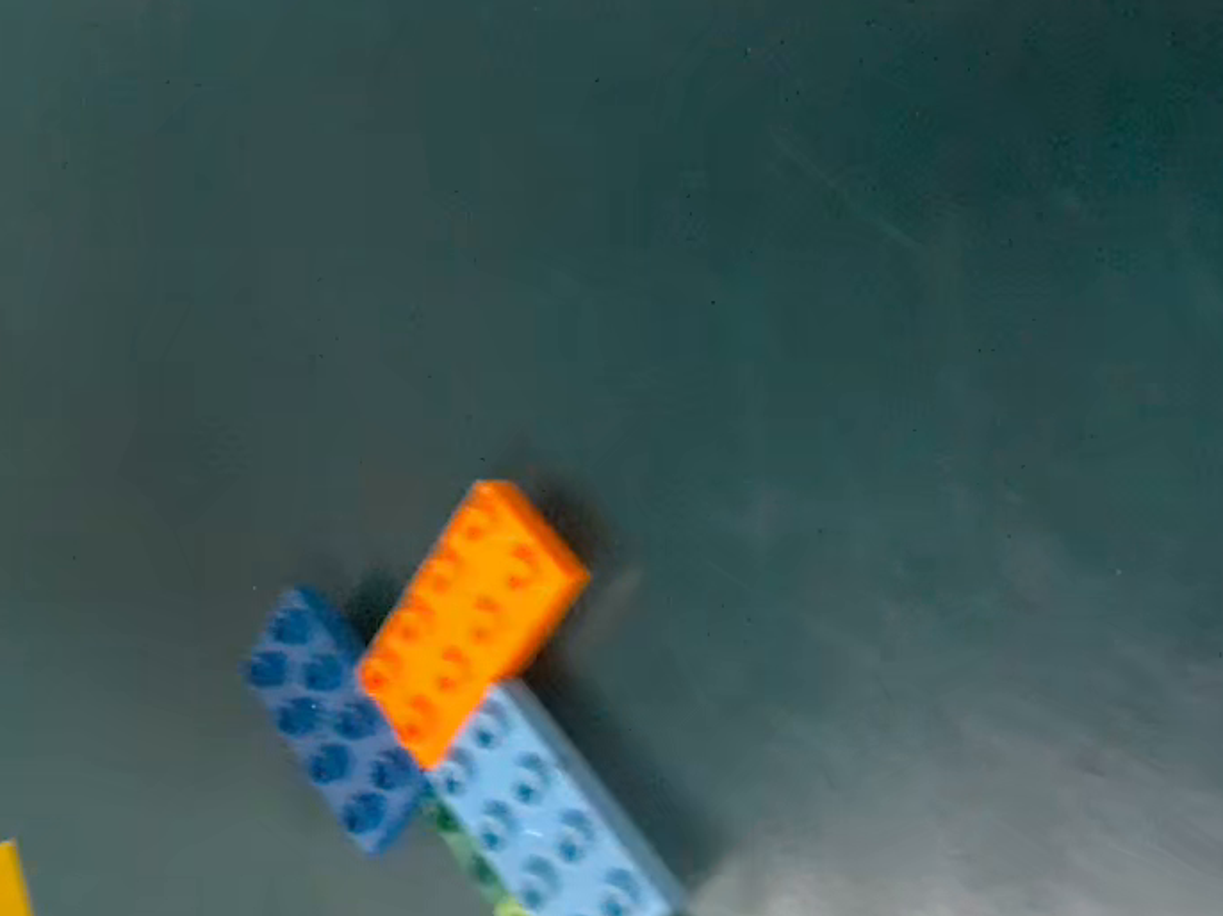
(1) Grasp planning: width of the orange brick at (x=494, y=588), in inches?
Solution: Maybe 1.4 in.
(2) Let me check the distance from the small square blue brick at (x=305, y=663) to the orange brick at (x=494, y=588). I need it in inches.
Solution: Approximately 2.6 in.
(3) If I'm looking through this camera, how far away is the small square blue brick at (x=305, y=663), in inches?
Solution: Close to 12.8 in.
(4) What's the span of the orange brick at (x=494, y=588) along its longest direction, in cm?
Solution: 6.4 cm.
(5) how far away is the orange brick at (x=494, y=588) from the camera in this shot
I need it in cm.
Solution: About 29.3 cm.
